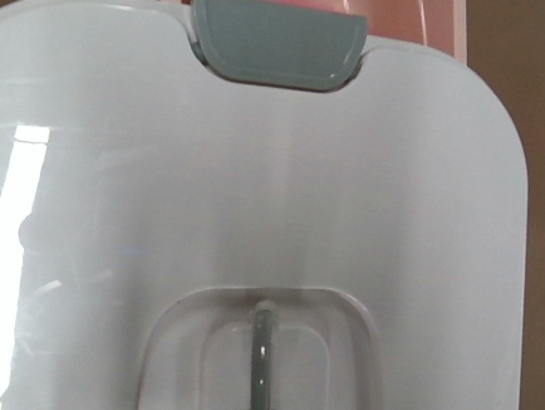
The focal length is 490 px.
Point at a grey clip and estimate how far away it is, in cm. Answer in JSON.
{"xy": [254, 40], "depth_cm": 17.4}
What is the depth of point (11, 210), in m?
0.163
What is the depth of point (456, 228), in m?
0.199
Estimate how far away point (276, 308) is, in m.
0.190
